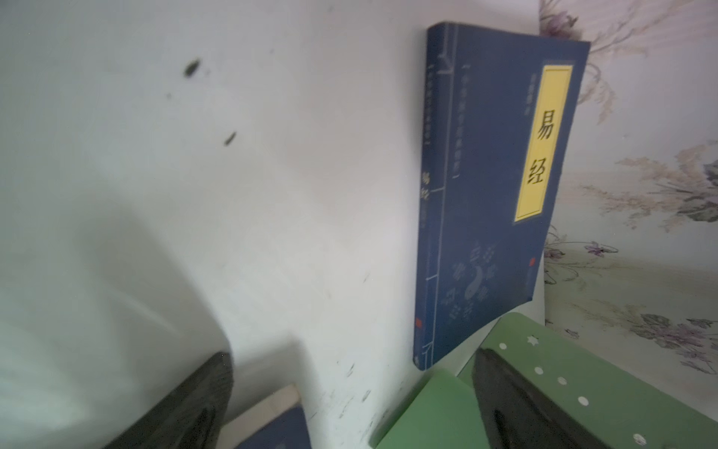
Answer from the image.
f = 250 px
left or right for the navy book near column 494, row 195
right

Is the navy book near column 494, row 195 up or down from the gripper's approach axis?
up

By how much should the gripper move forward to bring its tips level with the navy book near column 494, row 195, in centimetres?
8.3 centimetres

